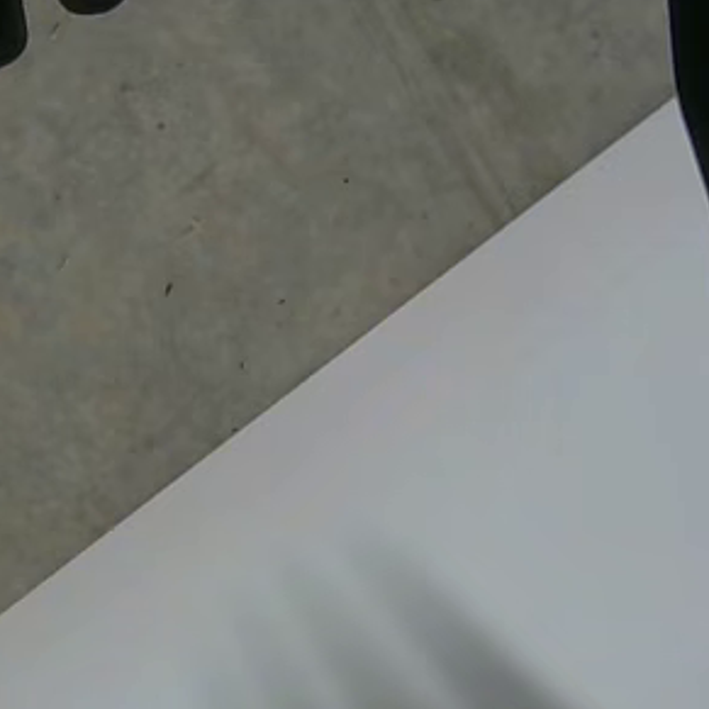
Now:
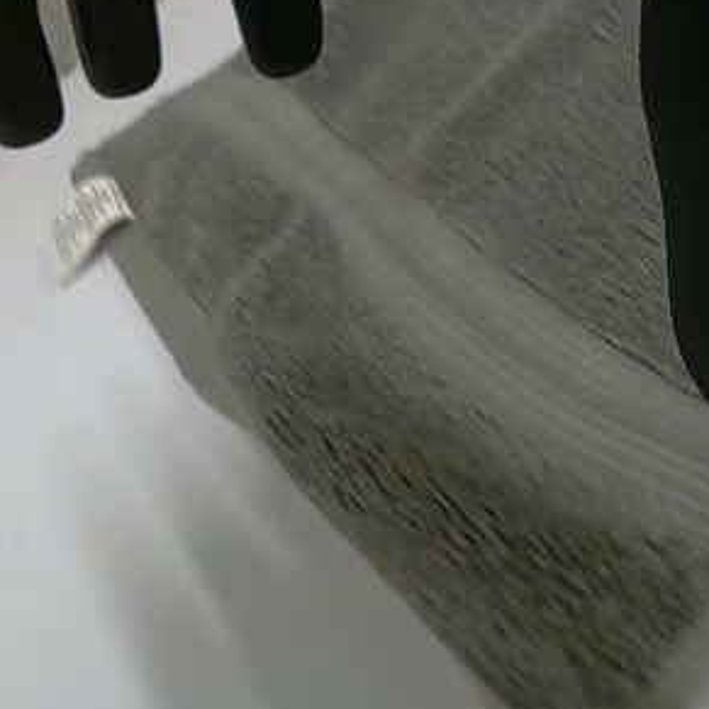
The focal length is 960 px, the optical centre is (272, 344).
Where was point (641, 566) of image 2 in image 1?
out of view
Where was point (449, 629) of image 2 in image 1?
out of view
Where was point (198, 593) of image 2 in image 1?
out of view
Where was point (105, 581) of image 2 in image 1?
out of view
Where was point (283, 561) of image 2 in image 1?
out of view
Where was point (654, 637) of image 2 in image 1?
out of view
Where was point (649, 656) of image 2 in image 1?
out of view
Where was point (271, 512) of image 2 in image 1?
out of view
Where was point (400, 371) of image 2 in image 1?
out of view
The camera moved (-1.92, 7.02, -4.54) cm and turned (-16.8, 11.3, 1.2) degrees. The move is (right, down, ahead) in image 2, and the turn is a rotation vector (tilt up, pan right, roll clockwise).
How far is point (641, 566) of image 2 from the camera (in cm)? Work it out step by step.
In image 1: out of view, so can't triangulate
Depth by eye ≈ 20.2 cm
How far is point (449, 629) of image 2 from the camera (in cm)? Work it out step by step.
In image 1: out of view, so can't triangulate
Depth by eye ≈ 21.5 cm
